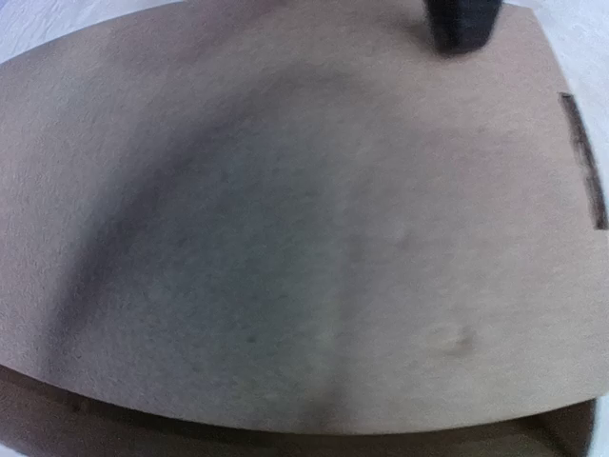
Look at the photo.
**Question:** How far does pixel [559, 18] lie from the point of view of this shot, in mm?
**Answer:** 110 millimetres

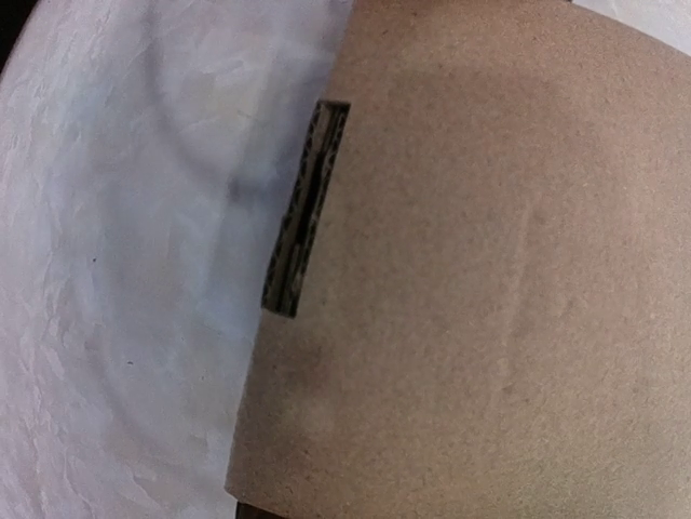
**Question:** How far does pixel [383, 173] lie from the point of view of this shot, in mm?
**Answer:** 62 millimetres

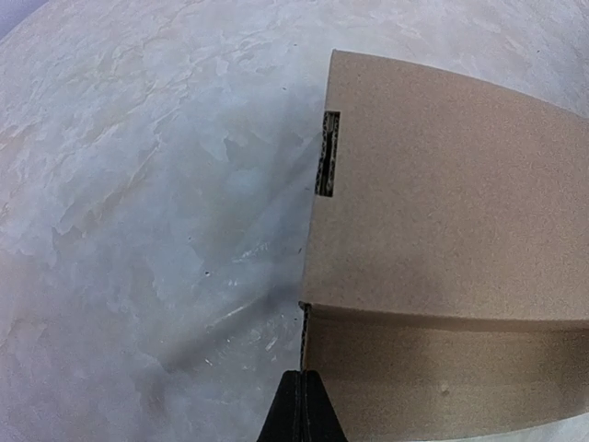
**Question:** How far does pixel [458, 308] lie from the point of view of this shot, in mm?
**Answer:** 81 millimetres

